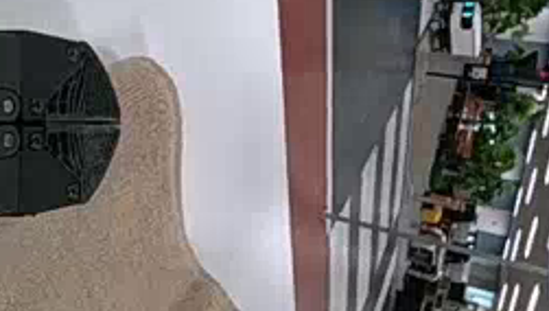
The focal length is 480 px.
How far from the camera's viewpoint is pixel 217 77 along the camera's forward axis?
13.37 inches

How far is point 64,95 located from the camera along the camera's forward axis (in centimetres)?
18.4

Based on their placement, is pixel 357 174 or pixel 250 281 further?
pixel 357 174

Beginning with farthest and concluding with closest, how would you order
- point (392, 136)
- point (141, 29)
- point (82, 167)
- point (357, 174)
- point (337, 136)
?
point (392, 136) > point (357, 174) > point (337, 136) > point (141, 29) > point (82, 167)

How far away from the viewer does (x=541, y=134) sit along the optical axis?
7.644 metres

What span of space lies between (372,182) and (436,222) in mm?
3212

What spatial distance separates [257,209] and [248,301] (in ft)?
0.315

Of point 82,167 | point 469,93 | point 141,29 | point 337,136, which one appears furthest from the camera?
point 469,93

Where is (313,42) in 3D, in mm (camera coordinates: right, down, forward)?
(210, -601, 2487)

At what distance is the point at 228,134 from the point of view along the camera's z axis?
371 millimetres

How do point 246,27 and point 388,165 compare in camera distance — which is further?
point 388,165

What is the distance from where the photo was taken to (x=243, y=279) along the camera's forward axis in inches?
17.77

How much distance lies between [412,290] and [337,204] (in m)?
5.154

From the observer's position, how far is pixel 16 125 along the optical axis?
6.48 inches

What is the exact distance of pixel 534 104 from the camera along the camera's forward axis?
7011 millimetres

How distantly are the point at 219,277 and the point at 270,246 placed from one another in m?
0.099

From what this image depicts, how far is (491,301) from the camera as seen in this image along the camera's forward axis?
797.5cm

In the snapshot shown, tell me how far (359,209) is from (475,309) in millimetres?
4853

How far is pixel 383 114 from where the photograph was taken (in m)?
4.768

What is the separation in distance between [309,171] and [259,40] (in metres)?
2.568

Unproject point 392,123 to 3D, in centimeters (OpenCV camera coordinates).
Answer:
(132.2, -36.0, 528.3)

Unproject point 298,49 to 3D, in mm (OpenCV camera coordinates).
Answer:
(119, -524, 2307)

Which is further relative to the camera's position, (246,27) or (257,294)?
(257,294)
